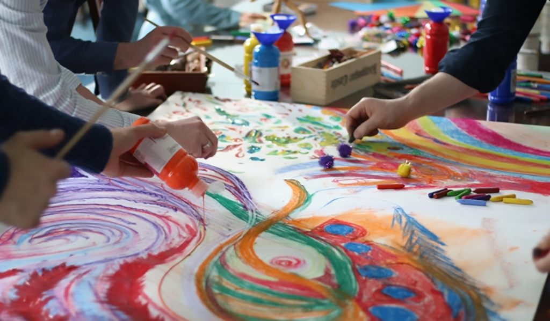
Question: Guess the length of the pile of crayons at [478, 196].
Answer: 0.17m

Question: Where along the depth axis is the pile of crayons at [478, 196], counting from the camera?
Answer: 1.69m

